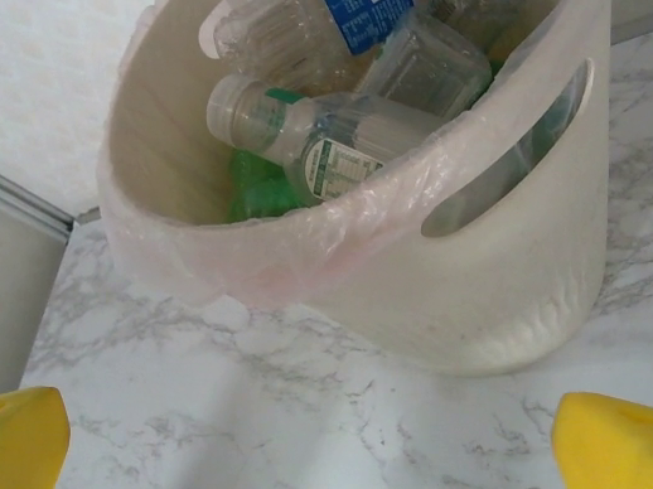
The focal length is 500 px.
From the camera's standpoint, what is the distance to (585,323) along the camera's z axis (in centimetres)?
39.0

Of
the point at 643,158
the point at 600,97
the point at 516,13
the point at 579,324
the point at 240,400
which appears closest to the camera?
the point at 600,97

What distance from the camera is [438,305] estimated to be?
10.03 inches

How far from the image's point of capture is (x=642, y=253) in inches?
15.44

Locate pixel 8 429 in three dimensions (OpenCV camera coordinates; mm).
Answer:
(-50, 29, 76)

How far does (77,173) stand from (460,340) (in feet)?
2.264

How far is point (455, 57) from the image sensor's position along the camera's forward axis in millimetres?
264

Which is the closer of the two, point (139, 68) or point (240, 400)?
point (139, 68)

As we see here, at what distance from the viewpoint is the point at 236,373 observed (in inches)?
20.96

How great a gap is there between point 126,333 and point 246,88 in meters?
0.486

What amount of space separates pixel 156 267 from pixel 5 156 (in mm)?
694

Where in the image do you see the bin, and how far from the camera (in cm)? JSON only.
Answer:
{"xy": [509, 298], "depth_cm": 27.2}

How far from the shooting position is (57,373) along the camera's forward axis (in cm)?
68.5

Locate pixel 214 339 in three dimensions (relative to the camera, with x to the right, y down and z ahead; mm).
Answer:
(-128, 109, 569)

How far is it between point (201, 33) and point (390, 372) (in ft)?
1.045

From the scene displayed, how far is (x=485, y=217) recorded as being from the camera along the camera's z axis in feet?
0.648

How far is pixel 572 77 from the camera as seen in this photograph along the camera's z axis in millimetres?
178

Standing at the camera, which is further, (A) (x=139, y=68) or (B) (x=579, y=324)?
(B) (x=579, y=324)
